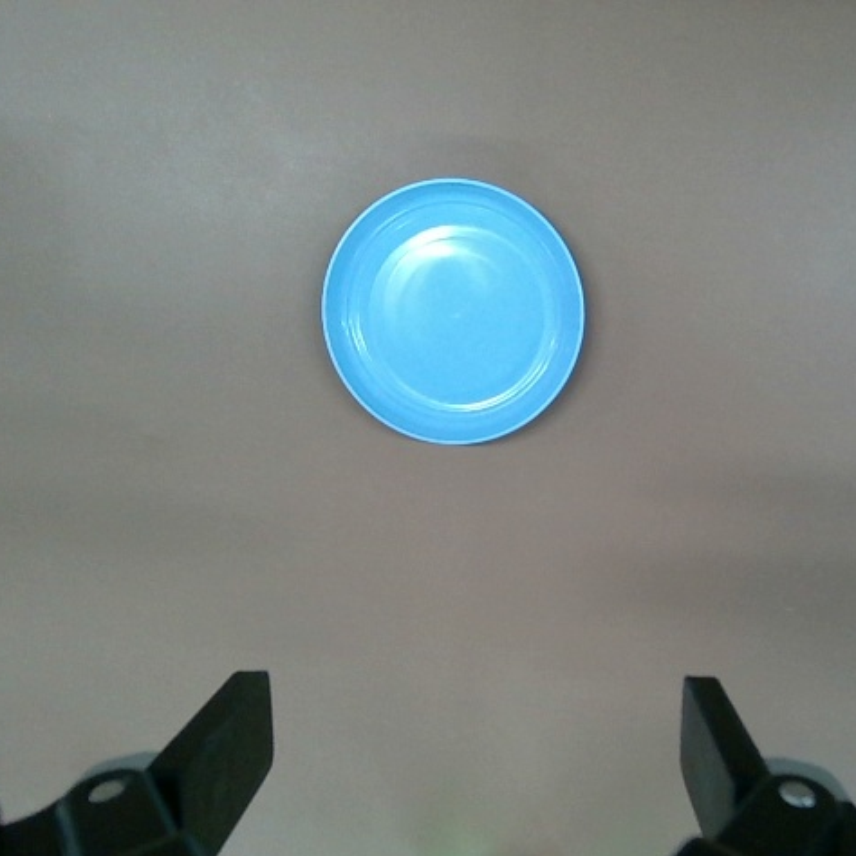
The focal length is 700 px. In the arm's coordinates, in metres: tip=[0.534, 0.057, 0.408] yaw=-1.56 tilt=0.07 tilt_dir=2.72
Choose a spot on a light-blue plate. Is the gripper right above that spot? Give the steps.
Light-blue plate: at (450, 306)
Spot straight below the gripper: (526, 421)
Gap right in the picture ≈ -0.058 m
Gap up in the picture ≈ 0.090 m
Picture right, in the arm's axes = (cos(yaw), sin(yaw)) = (cos(-1.56), sin(-1.56)) = (0.011, -1.000)
Picture up, in the arm's axes = (-sin(yaw), cos(yaw)) = (1.000, 0.011)
Move = gap right * picture right + gap up * picture up = -0.058 * (0.011, -1.000) + 0.090 * (1.000, 0.011) = (0.089, 0.059) m
New position = tip + move = (0.534, 0.057) + (0.089, 0.059) = (0.623, 0.116) m
Length of the move = sqrt(0.089^2 + 0.059^2) = 0.107 m
Lined up (within 0.02 m)? 0.107 >= 0.02, so no
